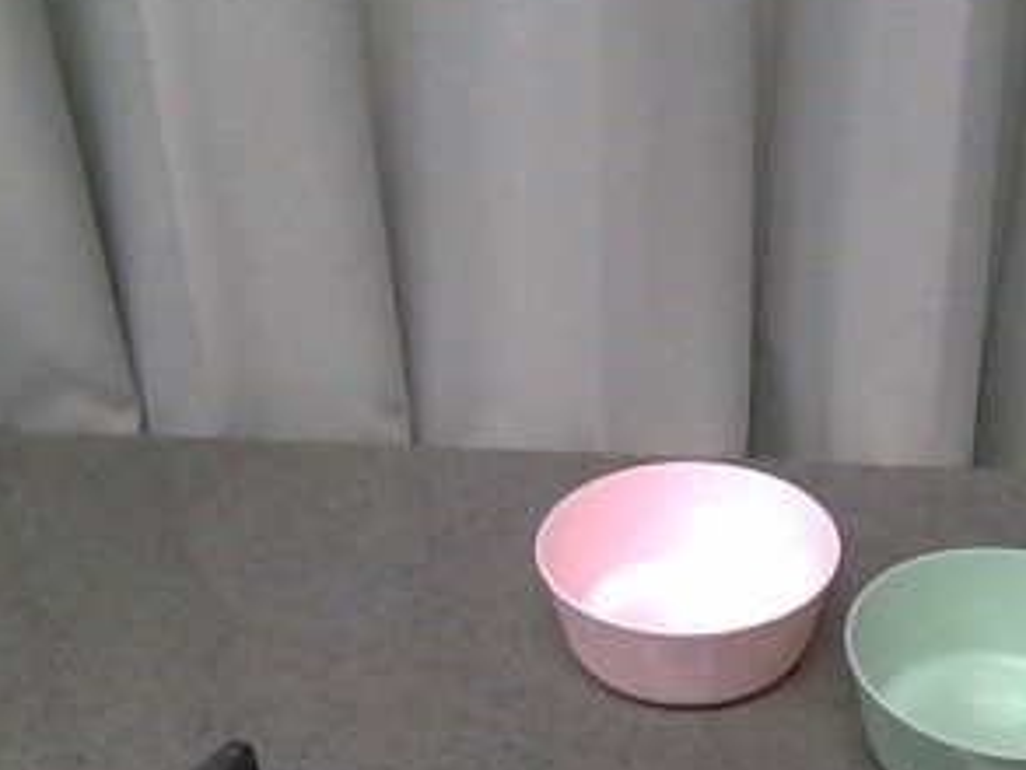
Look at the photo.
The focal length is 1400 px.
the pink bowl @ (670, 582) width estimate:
11.1 centimetres
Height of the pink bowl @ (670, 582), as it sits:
4.4 centimetres
